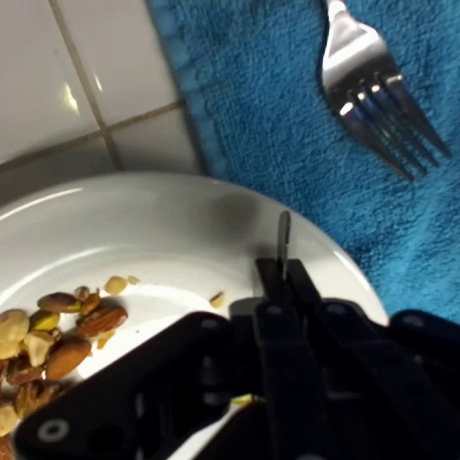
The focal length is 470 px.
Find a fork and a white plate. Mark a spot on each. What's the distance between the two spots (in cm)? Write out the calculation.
Fork: at (374, 104), depth ≈ 18.3 cm
White plate: at (177, 230), depth ≈ 17.2 cm
Difference across the image ≈ 9.1 cm
Depth difference = 18.3 − 17.2 = 1.1 cm
Straight-line distance = √(difference across the image² + depth difference²) = √(9.1² + 1.1²) = 9.2 cm
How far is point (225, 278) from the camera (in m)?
0.183
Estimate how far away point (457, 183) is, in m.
0.198
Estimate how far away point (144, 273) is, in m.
0.181
